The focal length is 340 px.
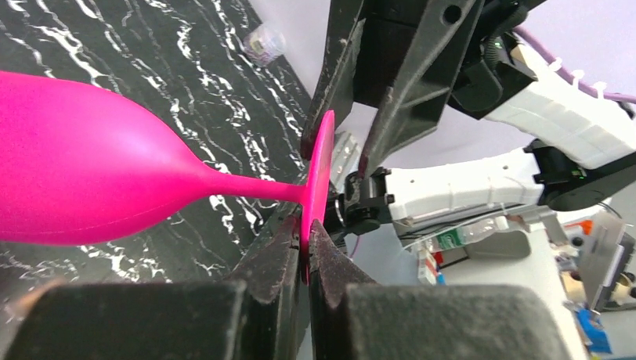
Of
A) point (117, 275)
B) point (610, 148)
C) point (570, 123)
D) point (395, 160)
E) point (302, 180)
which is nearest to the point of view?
point (117, 275)

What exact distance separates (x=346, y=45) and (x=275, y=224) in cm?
38.1

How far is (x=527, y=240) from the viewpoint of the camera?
2747 millimetres

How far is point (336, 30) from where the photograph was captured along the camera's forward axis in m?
0.161

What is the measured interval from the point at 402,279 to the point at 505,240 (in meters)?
2.397

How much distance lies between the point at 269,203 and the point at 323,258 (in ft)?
1.394

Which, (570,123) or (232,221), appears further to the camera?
(232,221)

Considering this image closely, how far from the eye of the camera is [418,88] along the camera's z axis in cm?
16.9

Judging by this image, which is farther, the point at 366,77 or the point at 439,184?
the point at 439,184

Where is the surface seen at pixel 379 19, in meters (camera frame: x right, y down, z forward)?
(0.034, -0.088, 0.186)

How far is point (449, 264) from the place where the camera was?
3100 mm

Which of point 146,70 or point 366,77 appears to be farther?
point 146,70

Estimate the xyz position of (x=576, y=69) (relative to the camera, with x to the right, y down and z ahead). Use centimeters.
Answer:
(47.2, -20.2, 62.5)

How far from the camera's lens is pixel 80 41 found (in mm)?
354

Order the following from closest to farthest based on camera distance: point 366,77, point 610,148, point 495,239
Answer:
point 366,77, point 610,148, point 495,239

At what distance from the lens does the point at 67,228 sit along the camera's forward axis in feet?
0.434

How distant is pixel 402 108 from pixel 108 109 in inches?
4.92

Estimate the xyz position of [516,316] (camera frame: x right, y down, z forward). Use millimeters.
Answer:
(19, 13, 32)

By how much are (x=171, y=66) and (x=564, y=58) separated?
0.668 meters

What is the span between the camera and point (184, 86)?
1.480 ft

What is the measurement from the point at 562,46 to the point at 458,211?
0.381 m

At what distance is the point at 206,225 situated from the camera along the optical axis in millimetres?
407

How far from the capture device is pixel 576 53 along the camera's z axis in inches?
24.07
